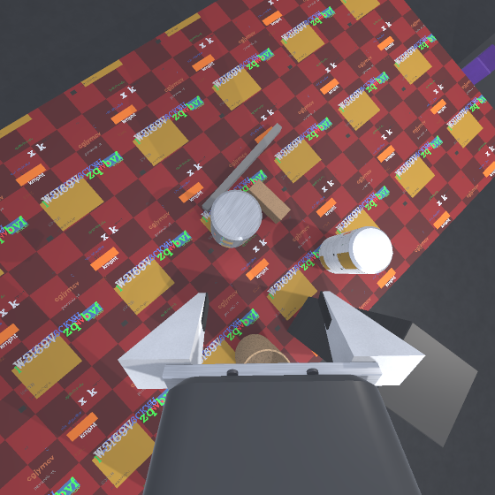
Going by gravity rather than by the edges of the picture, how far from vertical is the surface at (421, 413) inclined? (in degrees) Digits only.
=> 90
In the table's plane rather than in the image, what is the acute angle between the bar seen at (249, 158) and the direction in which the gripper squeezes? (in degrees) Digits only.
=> 50
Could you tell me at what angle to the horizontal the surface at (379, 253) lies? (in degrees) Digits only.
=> 0
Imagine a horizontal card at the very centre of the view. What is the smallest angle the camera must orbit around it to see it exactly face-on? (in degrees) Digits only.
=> 10
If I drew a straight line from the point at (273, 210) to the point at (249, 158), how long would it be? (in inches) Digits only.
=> 4.4
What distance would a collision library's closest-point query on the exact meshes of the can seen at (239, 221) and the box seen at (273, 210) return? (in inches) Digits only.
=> 1.2
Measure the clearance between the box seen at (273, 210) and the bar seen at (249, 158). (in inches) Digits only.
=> 1.2
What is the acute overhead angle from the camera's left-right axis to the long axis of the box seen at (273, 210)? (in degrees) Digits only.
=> 43
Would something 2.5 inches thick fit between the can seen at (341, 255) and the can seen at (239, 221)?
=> Yes.
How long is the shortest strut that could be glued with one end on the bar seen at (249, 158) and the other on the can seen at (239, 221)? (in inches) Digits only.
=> 0.6
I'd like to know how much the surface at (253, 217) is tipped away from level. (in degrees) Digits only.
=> 0
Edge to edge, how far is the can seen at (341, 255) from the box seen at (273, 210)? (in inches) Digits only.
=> 3.6
